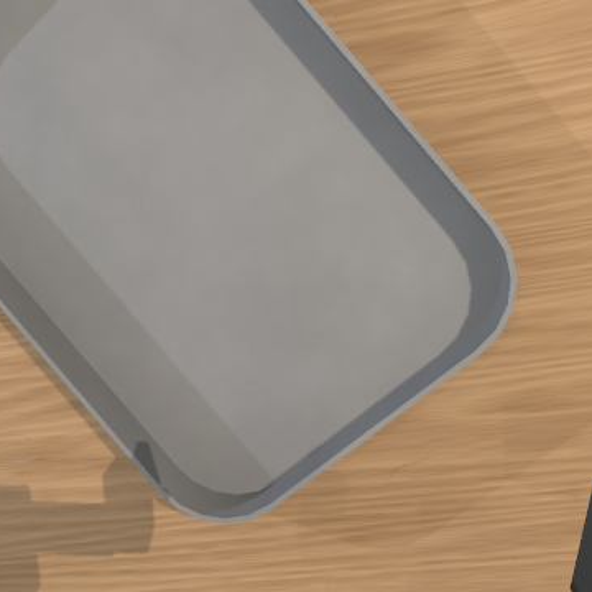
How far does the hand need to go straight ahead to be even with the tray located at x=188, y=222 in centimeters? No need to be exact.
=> about 27 cm
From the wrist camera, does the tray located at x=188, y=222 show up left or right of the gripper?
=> left
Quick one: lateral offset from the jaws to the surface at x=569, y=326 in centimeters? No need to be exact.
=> right by 15 cm
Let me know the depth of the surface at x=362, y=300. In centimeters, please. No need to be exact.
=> about 36 cm
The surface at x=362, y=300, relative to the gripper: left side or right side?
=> right
